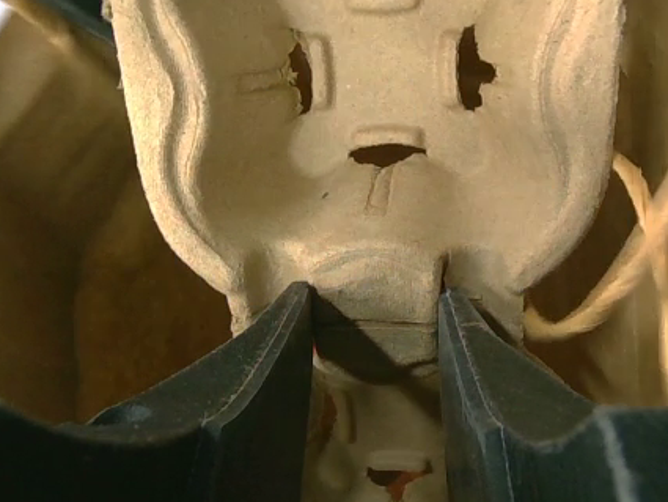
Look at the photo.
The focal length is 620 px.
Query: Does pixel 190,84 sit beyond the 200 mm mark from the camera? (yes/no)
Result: No.
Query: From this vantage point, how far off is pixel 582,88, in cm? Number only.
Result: 12.4
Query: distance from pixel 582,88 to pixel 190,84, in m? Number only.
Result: 0.085
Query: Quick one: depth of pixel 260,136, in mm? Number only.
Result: 158
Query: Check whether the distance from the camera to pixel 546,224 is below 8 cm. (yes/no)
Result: No.
